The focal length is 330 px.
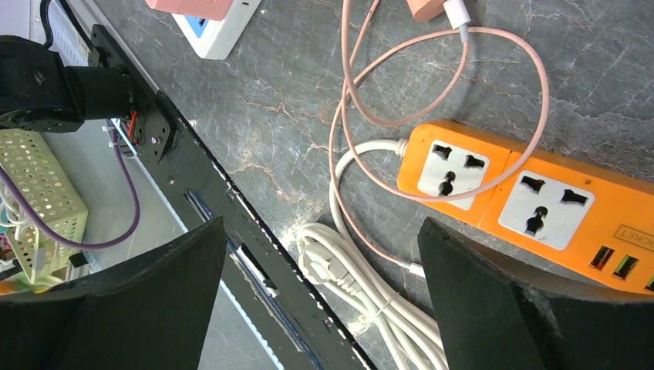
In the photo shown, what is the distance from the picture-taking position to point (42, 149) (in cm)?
65.3

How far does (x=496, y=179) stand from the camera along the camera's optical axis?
0.579ft

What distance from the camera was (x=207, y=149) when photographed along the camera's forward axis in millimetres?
379

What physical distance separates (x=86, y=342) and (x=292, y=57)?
0.256 m

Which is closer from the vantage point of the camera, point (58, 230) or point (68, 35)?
point (68, 35)

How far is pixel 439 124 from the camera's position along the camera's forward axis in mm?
201

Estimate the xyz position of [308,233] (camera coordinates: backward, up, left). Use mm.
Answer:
(-281, -40, 14)

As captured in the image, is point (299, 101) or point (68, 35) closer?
point (299, 101)

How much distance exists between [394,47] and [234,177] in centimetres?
21.4

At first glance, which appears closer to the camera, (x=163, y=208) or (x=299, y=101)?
(x=299, y=101)

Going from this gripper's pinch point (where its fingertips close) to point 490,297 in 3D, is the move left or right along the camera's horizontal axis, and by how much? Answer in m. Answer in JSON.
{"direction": "right", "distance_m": 0.044}

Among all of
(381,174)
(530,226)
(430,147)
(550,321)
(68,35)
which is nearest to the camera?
(550,321)

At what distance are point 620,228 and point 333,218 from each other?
19.2cm

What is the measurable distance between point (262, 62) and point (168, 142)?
183 millimetres

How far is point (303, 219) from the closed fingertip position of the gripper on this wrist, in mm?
168

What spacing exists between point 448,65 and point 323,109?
10.2 cm

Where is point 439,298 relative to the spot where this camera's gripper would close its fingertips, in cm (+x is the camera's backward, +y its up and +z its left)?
(2.7, -2.5, -4.4)

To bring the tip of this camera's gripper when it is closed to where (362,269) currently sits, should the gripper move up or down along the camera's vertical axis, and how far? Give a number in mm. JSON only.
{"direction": "down", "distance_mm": 50}

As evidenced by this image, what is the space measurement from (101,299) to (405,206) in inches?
8.41

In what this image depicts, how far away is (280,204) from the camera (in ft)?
1.080

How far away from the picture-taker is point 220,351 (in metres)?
0.463

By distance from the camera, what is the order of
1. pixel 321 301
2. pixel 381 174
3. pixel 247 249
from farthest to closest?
pixel 247 249
pixel 321 301
pixel 381 174

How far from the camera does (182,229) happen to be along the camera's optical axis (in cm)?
44.2

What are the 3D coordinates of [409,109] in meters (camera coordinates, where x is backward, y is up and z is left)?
(-0.232, 0.053, -0.059)

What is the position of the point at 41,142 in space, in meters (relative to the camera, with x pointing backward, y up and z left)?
(-0.663, 0.088, 0.570)

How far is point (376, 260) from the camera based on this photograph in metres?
0.277

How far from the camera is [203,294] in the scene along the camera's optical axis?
120 millimetres
